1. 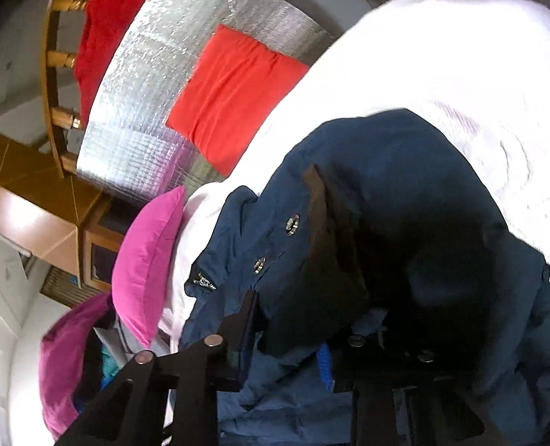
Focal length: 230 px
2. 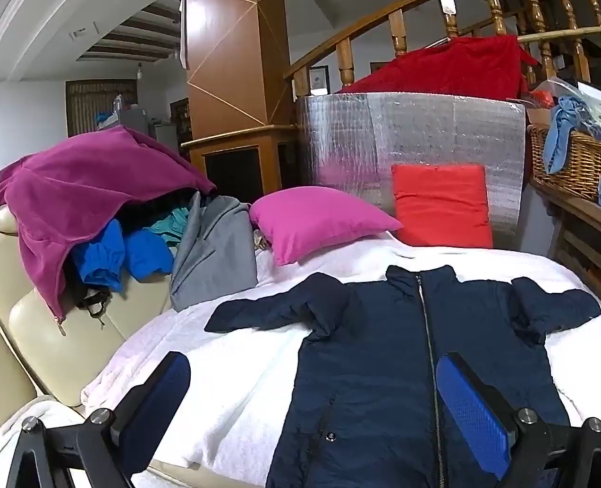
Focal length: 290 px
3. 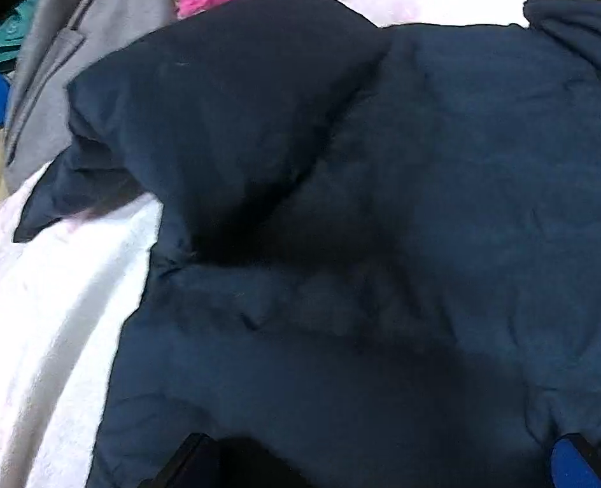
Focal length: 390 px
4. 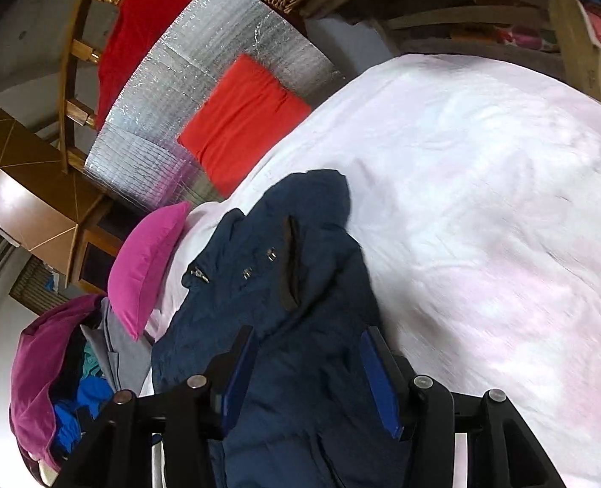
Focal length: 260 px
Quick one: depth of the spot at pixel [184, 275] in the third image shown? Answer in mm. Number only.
160
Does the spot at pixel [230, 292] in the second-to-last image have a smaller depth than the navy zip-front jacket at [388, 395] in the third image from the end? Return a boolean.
true
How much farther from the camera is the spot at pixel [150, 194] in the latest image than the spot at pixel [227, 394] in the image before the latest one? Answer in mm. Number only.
861
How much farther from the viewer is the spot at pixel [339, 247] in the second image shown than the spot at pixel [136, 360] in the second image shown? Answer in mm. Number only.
382
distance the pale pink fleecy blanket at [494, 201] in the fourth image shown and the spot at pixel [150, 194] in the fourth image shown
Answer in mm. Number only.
1146
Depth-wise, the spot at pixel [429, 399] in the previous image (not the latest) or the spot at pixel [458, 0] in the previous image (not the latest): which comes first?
spot at pixel [429, 399] in the previous image (not the latest)
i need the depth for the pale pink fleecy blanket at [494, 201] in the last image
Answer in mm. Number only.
175
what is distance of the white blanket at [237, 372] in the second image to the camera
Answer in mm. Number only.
487
